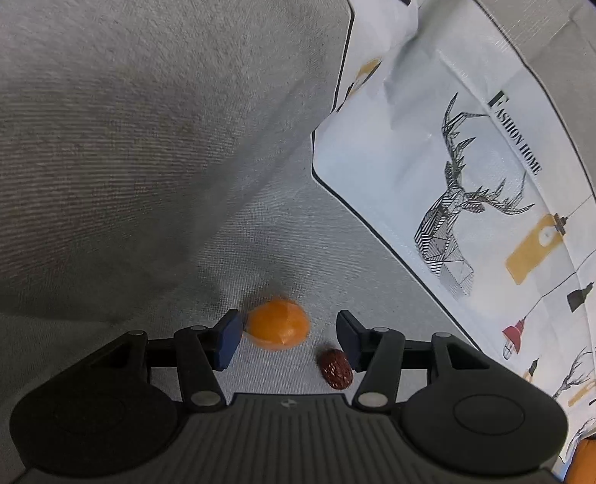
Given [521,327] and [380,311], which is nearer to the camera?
[380,311]

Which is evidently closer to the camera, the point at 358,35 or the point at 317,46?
the point at 317,46

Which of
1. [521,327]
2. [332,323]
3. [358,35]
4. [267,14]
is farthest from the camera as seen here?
[521,327]

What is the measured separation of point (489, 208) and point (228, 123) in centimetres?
35.4

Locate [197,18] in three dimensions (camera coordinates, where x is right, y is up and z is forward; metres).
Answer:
(-0.031, 0.071, 0.065)

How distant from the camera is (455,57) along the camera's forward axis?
0.24 m

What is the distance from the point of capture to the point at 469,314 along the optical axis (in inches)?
12.59

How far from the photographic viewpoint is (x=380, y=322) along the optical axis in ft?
0.82

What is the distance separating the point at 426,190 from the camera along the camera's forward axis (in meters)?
0.31

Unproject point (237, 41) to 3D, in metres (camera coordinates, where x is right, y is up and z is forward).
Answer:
(-0.021, 0.073, 0.083)

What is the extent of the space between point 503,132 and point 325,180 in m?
0.24

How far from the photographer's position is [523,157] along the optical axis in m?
0.27

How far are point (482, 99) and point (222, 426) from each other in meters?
0.38

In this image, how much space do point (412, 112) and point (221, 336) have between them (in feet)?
1.05

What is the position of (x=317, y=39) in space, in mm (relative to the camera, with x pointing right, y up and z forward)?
(11, 102, 118)

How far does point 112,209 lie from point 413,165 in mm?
319

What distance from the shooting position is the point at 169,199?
0.10 meters

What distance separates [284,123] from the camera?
151 mm

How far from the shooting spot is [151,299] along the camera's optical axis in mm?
164

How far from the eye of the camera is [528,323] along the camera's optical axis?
13.90 inches

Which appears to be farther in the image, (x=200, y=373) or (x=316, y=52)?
(x=316, y=52)

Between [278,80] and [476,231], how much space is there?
0.33m

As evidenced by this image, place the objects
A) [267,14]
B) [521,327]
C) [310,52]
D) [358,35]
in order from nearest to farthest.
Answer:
1. [267,14]
2. [310,52]
3. [358,35]
4. [521,327]
